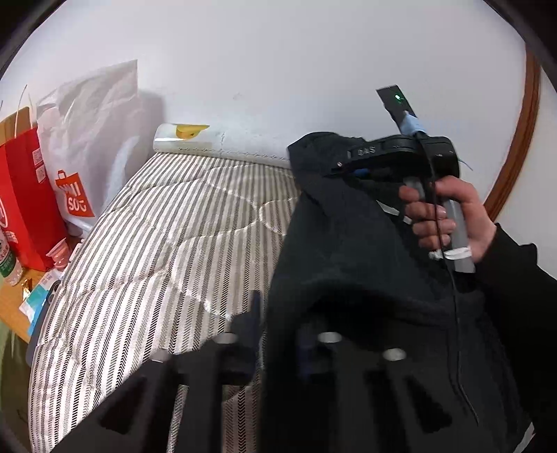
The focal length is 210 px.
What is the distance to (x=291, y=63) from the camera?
0.272m

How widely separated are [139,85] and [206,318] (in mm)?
414

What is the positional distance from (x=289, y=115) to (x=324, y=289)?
1.087 feet

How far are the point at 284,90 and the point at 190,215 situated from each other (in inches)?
10.87

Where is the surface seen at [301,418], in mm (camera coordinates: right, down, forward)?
(14, 99, 87)

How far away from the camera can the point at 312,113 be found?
33.6cm

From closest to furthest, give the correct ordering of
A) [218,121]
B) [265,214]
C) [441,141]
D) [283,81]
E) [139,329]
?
[139,329] → [441,141] → [265,214] → [283,81] → [218,121]

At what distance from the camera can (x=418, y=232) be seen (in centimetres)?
18.6

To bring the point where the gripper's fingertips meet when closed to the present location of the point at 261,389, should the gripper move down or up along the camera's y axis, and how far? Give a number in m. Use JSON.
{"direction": "down", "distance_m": 0.055}

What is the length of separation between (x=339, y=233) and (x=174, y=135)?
291 millimetres

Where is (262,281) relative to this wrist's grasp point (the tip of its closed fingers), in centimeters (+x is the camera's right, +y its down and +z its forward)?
(-1.1, -0.2, 3.7)

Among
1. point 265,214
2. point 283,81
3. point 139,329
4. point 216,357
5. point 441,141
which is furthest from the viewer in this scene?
point 283,81

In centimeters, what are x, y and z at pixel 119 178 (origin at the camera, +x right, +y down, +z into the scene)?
(-26.5, -10.3, 28.0)

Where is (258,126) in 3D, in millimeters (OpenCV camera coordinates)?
(-32, -204, 345)

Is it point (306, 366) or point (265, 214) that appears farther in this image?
point (265, 214)

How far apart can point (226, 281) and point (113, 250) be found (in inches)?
4.26

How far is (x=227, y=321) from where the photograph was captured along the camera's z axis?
0.443 ft

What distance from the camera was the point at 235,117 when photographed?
0.332 meters

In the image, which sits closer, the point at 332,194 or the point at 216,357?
the point at 216,357

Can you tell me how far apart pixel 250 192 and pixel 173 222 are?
0.105m

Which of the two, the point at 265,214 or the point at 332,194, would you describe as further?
the point at 265,214

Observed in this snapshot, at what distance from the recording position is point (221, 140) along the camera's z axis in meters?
0.300

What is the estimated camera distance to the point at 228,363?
6.9cm

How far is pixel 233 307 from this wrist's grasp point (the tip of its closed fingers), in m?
0.036

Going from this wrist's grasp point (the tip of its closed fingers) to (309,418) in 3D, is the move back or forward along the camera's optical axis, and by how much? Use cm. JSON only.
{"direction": "back", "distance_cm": 4.3}

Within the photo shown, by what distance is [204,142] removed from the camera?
294 millimetres

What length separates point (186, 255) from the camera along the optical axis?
16.7 centimetres
